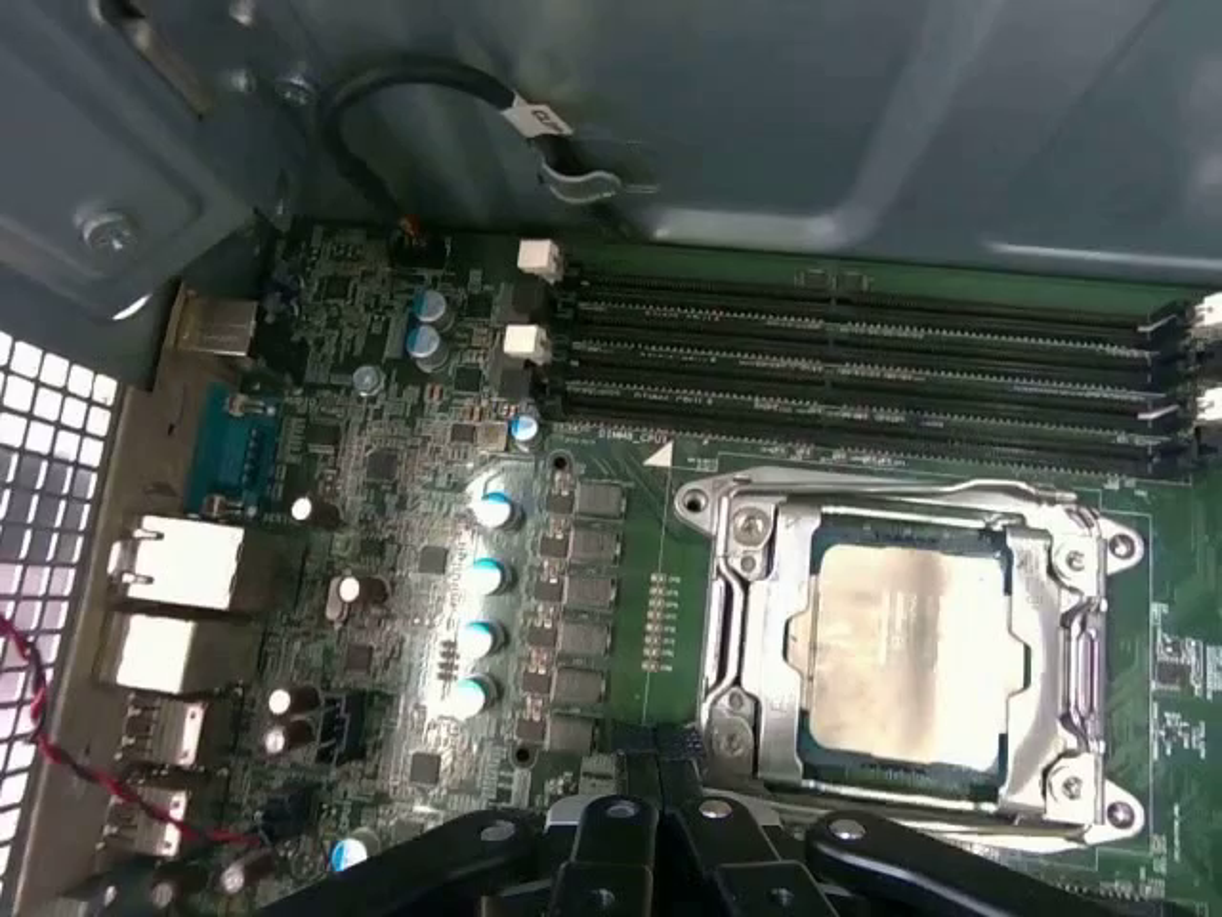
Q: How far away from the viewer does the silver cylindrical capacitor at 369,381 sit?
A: Close to 18.6 centimeters.
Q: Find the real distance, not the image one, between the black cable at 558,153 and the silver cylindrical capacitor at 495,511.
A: 7.9 centimeters or so.
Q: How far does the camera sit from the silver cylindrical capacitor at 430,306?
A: Depth: 18.2 centimeters.
